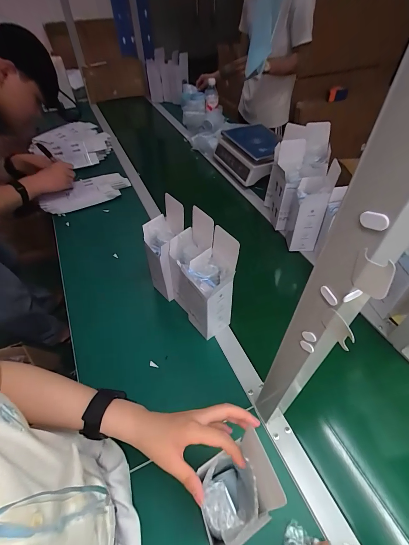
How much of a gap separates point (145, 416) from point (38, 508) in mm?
152

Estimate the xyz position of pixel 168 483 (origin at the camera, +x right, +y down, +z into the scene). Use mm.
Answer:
(-62, 365, 474)

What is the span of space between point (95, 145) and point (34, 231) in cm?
59.3

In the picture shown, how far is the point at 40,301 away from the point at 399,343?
1.475 m

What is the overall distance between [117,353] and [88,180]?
0.654 m

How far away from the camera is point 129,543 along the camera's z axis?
0.381 m

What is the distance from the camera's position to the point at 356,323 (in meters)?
0.681

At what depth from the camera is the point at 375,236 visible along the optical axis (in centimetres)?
17.0

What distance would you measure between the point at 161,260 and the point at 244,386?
315 mm

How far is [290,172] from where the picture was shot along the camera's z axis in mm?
735

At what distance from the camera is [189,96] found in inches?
62.01

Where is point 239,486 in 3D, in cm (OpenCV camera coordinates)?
(5.2, 31.8, 40.7)

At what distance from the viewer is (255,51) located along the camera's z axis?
1.547 ft

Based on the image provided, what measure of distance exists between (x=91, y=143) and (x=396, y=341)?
52.51 inches

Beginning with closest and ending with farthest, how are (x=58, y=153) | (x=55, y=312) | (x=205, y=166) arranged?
1. (x=58, y=153)
2. (x=205, y=166)
3. (x=55, y=312)

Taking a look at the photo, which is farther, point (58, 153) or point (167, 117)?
point (167, 117)

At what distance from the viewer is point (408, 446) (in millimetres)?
736

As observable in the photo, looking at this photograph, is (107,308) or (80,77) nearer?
(107,308)

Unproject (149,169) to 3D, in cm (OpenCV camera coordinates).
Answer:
(-27.3, -51.6, 136.6)

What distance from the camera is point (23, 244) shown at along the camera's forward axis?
4.809ft

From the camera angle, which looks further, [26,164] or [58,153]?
[58,153]

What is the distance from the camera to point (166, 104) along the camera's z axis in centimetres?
167.1

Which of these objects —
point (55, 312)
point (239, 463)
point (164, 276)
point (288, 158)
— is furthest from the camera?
point (55, 312)
